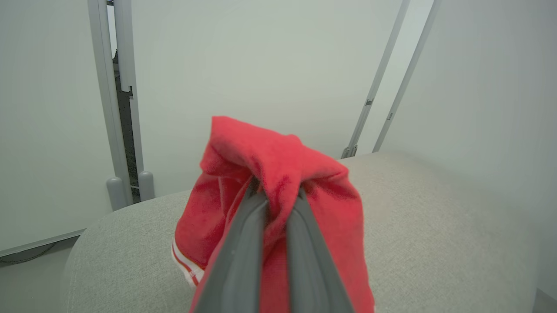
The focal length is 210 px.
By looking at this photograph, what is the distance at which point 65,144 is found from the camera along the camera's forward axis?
49.8cm

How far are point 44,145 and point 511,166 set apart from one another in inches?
55.55

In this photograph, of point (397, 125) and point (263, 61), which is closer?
point (263, 61)

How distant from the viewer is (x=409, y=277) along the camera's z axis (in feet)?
1.105

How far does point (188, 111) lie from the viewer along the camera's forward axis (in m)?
0.637

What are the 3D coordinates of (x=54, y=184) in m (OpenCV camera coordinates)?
(-0.571, 0.075, 0.519)

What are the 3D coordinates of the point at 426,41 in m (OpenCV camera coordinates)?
(0.651, -0.492, 0.892)

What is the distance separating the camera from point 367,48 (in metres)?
0.931

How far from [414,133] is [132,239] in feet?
3.707

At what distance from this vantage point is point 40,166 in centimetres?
48.6

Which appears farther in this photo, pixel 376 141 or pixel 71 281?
pixel 376 141

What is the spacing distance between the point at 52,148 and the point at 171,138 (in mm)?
271

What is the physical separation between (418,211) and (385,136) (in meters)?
0.702

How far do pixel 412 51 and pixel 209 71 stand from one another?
3.029ft

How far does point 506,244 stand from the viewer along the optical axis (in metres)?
0.472

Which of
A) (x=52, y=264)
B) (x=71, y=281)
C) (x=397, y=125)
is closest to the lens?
(x=71, y=281)

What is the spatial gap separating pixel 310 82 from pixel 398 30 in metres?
0.548

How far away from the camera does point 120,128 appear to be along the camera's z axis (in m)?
0.559

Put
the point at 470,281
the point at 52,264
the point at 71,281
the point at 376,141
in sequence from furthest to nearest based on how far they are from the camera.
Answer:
1. the point at 376,141
2. the point at 52,264
3. the point at 470,281
4. the point at 71,281

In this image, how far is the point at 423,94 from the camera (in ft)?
3.073

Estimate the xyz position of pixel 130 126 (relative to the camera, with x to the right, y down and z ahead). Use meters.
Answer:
(-0.398, -0.078, 0.570)

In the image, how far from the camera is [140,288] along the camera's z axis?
26.2cm

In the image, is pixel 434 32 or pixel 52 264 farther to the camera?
pixel 434 32
